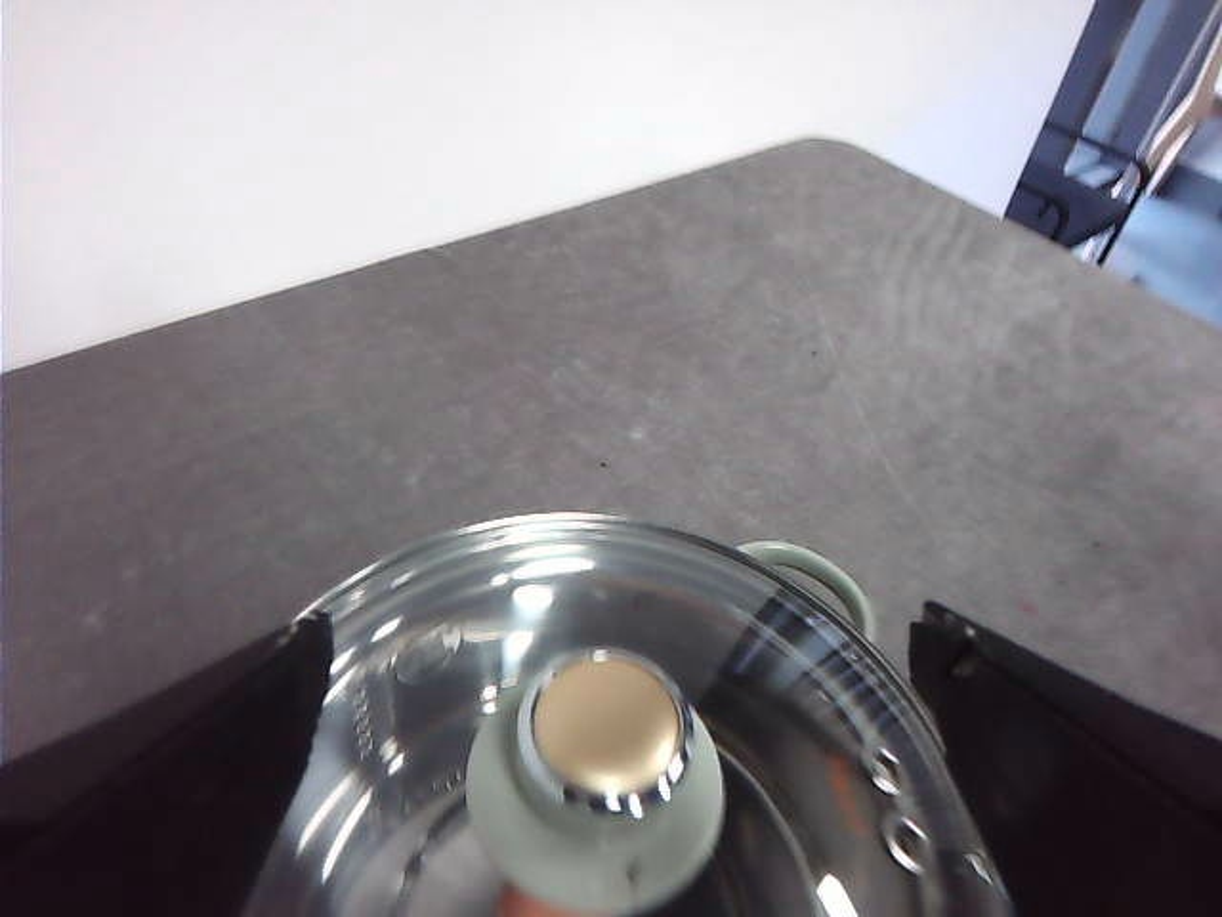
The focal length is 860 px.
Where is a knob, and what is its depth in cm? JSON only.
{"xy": [600, 776], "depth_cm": 21.7}
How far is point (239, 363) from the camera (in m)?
0.614
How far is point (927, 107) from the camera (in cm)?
115.2
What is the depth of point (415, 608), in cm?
31.8
